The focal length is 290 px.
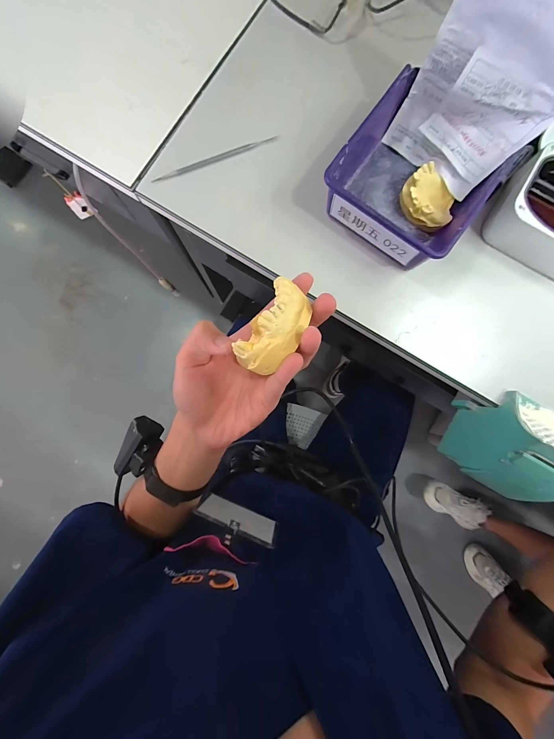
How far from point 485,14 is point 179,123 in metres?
0.340

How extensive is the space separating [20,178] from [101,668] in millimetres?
1717

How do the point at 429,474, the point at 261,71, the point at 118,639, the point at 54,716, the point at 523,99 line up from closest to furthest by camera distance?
the point at 54,716 < the point at 118,639 < the point at 523,99 < the point at 261,71 < the point at 429,474

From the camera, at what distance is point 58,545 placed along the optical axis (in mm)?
279

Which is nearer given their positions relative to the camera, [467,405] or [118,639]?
[118,639]

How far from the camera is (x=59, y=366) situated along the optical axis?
4.257ft

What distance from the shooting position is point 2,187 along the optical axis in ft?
4.234

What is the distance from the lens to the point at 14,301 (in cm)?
146.5

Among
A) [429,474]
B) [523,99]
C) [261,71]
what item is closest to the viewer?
[523,99]

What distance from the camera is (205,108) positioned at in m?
0.379

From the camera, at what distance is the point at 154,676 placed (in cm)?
17.9

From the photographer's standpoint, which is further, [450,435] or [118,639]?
[450,435]

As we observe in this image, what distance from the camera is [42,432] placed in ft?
4.295

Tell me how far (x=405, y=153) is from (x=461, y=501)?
1181 mm

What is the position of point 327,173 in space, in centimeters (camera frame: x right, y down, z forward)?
(5.4, -20.9, 30.5)

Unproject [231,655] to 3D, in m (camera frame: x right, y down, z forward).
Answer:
(-0.031, 0.198, 0.198)

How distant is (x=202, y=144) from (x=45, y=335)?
1257mm

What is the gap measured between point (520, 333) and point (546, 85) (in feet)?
0.882

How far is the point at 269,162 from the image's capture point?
1.232 ft

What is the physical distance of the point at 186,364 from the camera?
0.224 meters

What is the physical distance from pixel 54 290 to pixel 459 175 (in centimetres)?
147.3

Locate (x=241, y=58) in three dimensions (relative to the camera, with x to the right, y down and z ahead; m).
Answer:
(-0.048, -0.422, 0.389)

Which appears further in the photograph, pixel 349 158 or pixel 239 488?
pixel 239 488
